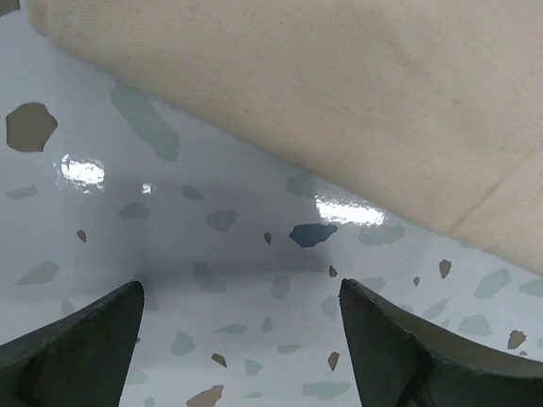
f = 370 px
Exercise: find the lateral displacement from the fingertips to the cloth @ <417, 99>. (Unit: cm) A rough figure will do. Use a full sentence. The sideways correction needed to align the end effector with the cloth @ <417, 99> is 7 centimetres to the right.
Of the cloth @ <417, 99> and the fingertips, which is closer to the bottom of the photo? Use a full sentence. The fingertips are closer to the bottom edge than the cloth @ <417, 99>.
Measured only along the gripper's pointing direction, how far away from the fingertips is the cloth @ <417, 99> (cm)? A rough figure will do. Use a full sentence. Ignoring sideways offset, the cloth @ <417, 99> is ahead of the fingertips along the gripper's axis by 4 centimetres.
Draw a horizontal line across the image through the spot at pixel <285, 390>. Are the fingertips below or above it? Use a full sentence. The fingertips appear above the spot at pixel <285, 390> in the image.
